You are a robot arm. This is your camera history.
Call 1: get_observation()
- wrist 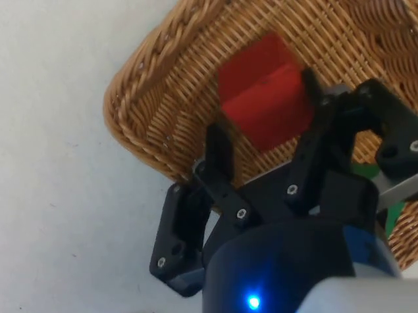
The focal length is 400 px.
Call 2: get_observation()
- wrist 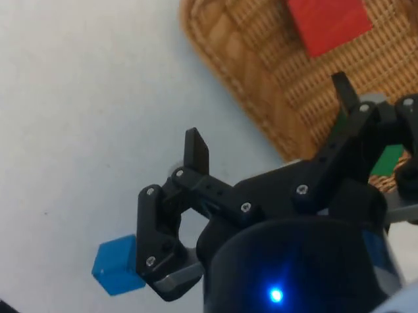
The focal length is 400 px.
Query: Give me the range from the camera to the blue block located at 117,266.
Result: 48.3 cm.
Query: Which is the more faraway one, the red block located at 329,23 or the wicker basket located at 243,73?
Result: The wicker basket.
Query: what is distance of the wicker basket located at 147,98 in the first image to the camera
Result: 27.3 cm.
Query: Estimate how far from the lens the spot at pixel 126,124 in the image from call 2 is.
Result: 42.8 cm.
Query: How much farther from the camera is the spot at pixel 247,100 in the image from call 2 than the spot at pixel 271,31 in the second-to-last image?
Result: 6.3 cm.
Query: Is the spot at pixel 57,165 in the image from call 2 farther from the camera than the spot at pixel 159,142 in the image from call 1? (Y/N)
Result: Y.
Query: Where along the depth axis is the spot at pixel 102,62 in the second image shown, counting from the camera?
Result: 38.9 cm.
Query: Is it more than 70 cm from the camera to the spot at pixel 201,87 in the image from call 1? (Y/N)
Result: N.
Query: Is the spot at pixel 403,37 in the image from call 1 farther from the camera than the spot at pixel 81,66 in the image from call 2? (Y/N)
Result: N.
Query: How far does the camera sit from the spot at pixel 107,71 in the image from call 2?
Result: 39.5 cm.
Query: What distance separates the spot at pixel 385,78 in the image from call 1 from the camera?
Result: 30.7 cm.
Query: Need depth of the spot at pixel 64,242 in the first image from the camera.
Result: 40.2 cm.
